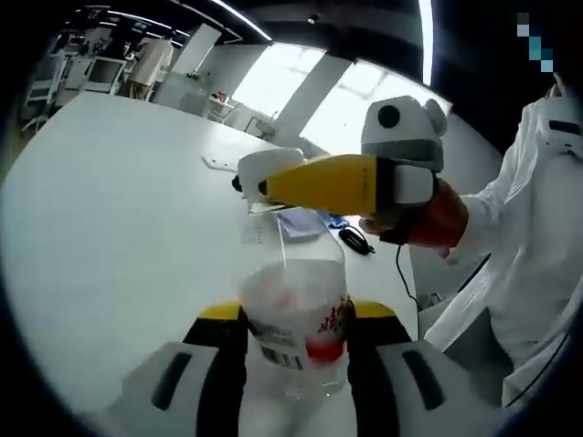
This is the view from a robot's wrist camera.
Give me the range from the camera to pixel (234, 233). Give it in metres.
~0.264 metres
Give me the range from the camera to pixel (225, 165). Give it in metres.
~0.448 metres
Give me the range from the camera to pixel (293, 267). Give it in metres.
~0.081 metres
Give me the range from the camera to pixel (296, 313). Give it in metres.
~0.077 metres
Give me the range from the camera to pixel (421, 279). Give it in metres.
~2.032 metres
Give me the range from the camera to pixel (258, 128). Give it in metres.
~2.962 metres
